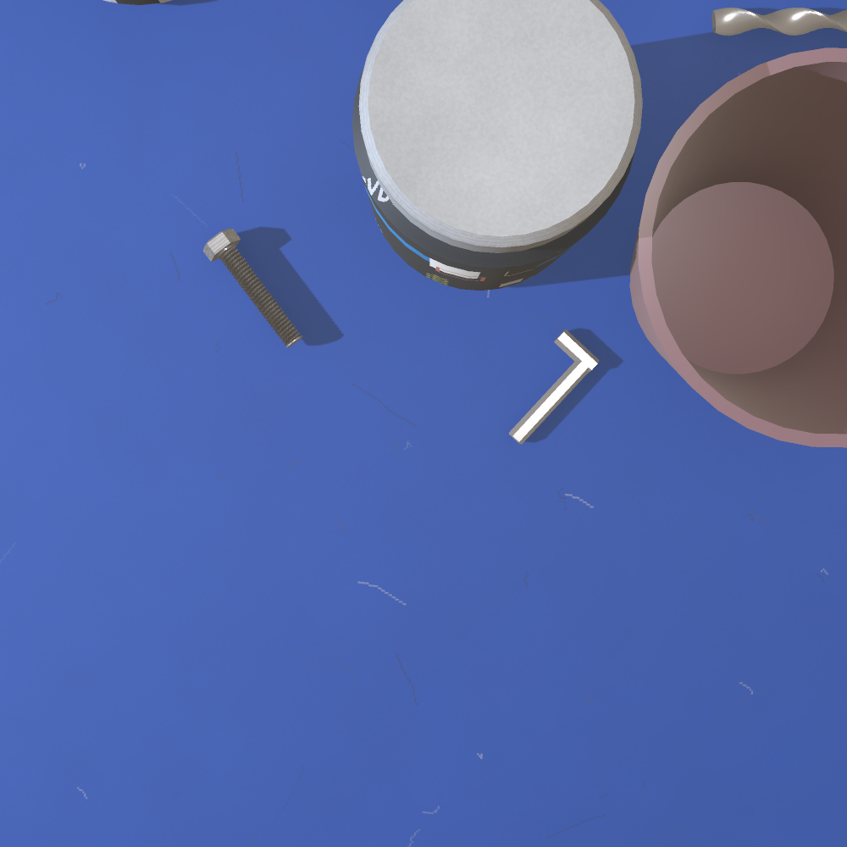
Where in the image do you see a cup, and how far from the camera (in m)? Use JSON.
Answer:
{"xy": [755, 250], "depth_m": 0.317}

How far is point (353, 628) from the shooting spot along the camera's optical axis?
326 millimetres

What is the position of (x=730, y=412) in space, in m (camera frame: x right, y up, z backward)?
(0.068, 0.002, -0.243)

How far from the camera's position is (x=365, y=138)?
227 millimetres

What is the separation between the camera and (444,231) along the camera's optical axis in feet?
0.745

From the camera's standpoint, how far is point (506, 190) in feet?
0.740

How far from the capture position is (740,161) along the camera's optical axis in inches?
11.74

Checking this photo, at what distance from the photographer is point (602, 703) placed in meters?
0.327

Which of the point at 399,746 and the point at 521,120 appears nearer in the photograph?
the point at 521,120

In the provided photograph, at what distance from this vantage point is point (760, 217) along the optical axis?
1.037 feet

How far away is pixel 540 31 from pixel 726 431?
0.144 m

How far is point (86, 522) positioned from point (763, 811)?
0.219m

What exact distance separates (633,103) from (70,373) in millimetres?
183

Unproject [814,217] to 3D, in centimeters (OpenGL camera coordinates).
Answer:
(11.2, 5.9, -31.6)

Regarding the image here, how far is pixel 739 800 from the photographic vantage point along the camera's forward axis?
12.93 inches

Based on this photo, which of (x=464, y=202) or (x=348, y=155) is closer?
(x=464, y=202)

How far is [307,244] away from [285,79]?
48mm

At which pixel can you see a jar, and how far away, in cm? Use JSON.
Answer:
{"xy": [495, 133], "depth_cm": 22.5}

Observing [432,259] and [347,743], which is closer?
[432,259]
